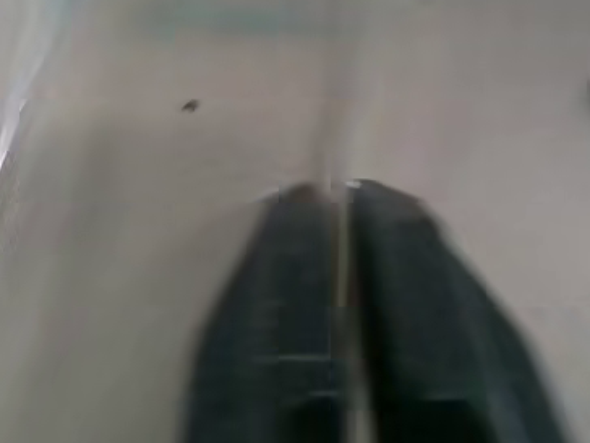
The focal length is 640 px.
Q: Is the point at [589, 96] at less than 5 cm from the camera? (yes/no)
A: No.
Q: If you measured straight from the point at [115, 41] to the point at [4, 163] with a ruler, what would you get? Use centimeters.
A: Approx. 2.8 cm.
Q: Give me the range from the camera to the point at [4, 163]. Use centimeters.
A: Approx. 10.5 cm.
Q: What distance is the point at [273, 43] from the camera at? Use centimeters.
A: Approx. 10.8 cm.
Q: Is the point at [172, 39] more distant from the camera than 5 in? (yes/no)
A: No.
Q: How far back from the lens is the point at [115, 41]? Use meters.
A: Approx. 0.109 m.
